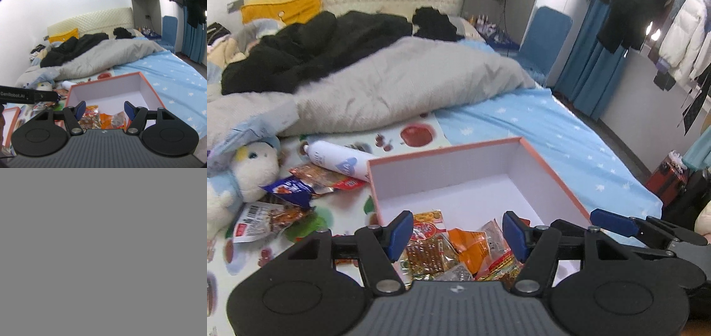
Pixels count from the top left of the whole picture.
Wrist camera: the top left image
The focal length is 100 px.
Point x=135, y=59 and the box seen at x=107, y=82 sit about 40.6 cm from each other.
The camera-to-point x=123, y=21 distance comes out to 166.2 cm.
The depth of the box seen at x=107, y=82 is 44.6 cm.
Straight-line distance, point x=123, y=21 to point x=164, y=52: 130.9 cm.
